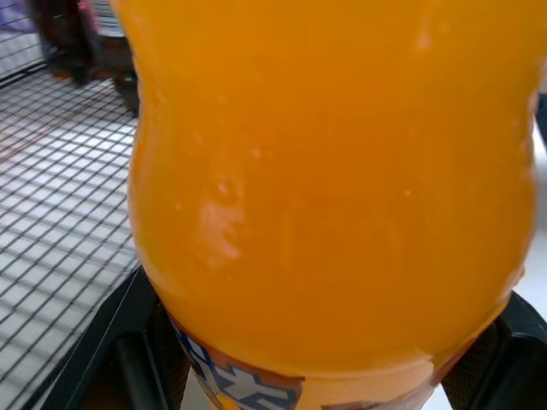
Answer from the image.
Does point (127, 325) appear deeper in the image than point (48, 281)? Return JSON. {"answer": false}
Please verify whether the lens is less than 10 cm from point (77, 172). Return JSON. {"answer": false}
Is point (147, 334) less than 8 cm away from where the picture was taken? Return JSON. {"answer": true}
